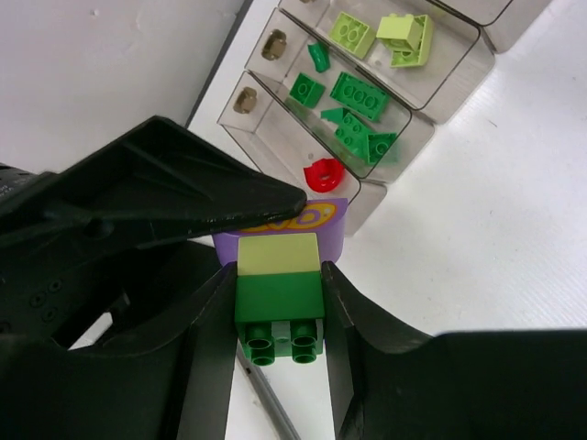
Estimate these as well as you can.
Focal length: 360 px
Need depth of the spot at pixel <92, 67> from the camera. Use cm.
The depth is 55.9 cm.
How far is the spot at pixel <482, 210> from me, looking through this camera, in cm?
Approximately 33.4 cm.
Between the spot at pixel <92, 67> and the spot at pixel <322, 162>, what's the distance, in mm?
The distance is about 411 mm.
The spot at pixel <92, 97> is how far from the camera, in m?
About 0.591 m from the camera.
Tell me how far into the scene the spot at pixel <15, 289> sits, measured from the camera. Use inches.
4.7 in.
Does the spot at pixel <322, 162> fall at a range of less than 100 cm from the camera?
yes
